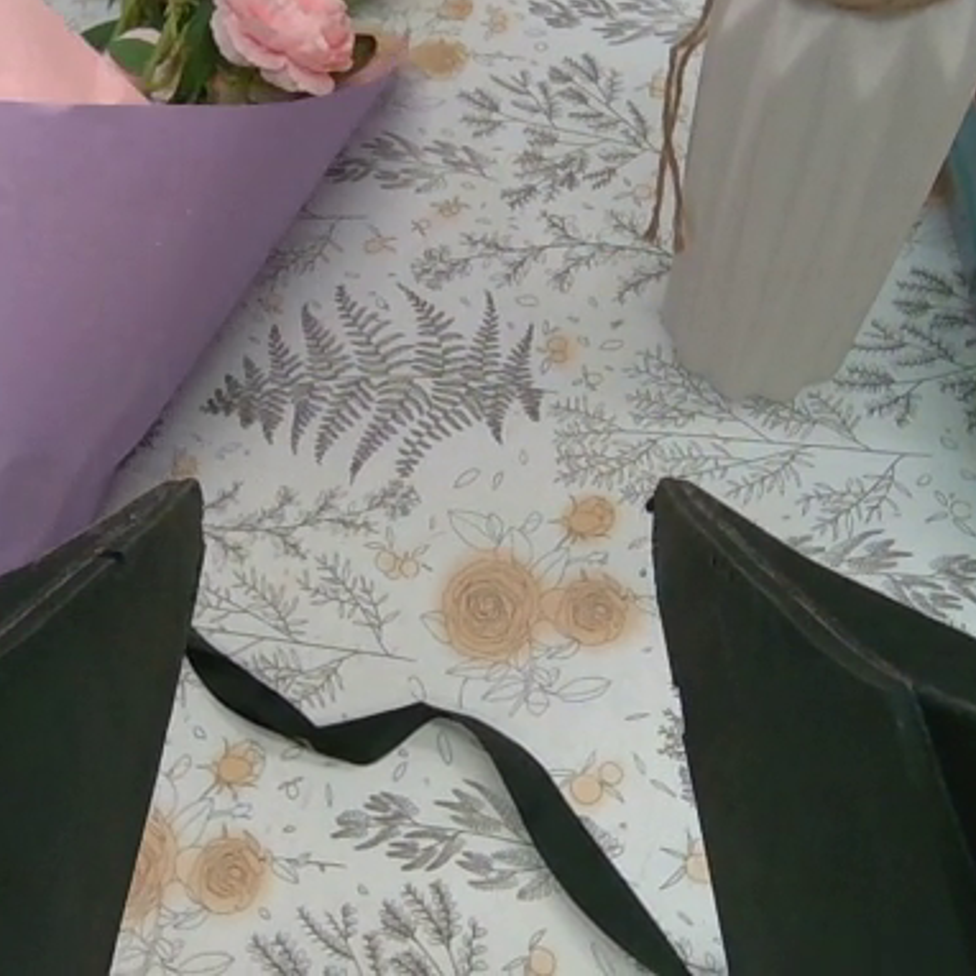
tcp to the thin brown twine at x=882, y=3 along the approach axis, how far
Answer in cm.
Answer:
Around 14.9 cm forward.
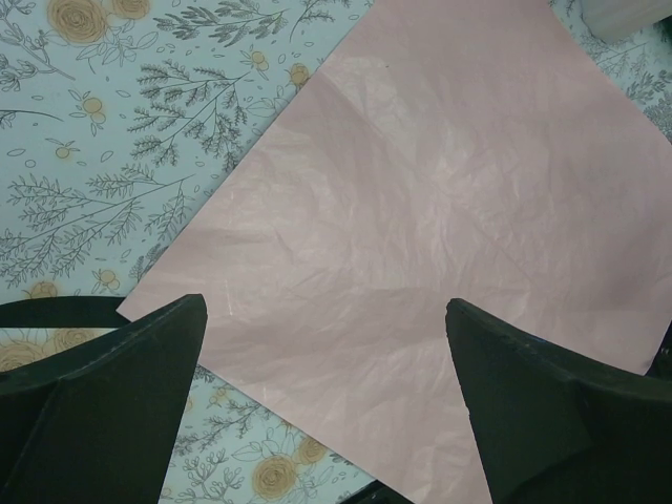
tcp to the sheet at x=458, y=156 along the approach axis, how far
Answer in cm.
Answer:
Around 27.2 cm forward.
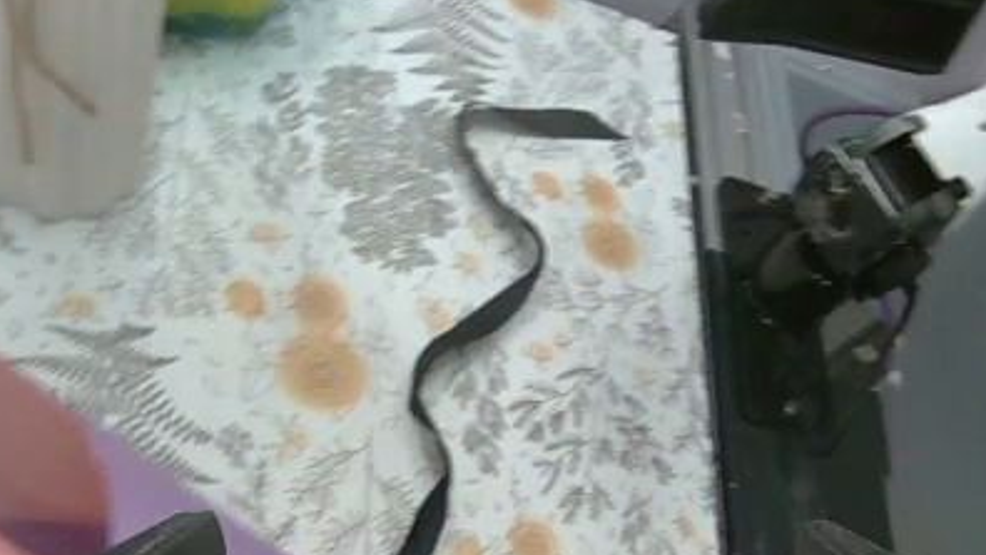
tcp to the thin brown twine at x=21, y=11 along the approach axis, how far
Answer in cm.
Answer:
Around 27.2 cm forward.
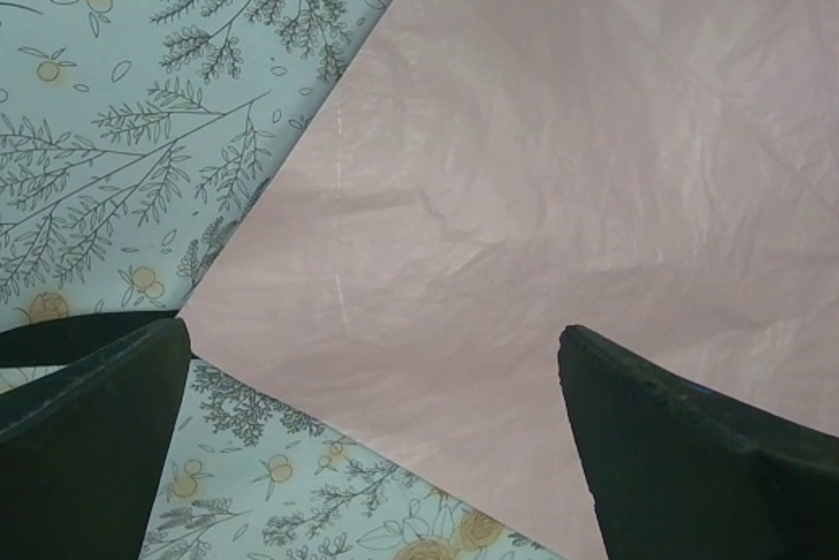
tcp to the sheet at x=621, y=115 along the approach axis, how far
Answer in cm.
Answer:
Around 19.7 cm forward.
